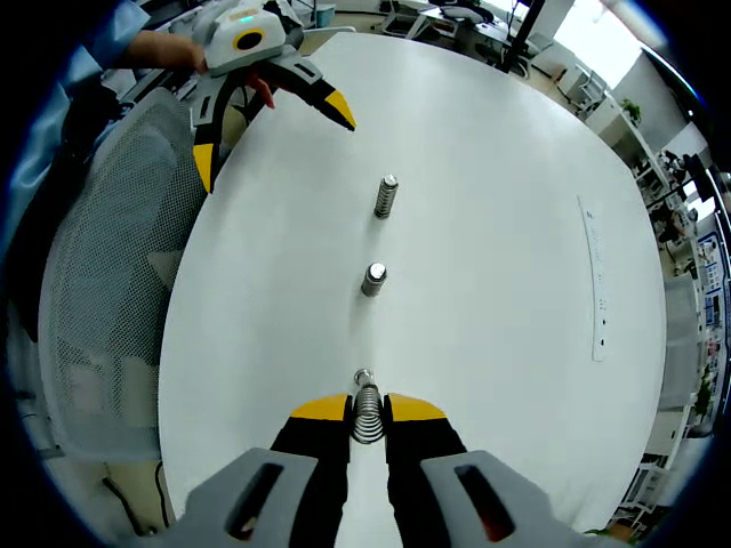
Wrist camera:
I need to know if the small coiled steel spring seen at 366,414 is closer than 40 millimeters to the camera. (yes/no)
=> no
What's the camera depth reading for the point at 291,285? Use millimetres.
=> 219 millimeters
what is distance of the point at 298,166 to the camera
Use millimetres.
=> 251 millimeters
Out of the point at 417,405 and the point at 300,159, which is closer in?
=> the point at 417,405
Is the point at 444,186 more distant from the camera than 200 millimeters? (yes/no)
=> yes
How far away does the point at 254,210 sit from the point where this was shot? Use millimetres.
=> 233 millimeters
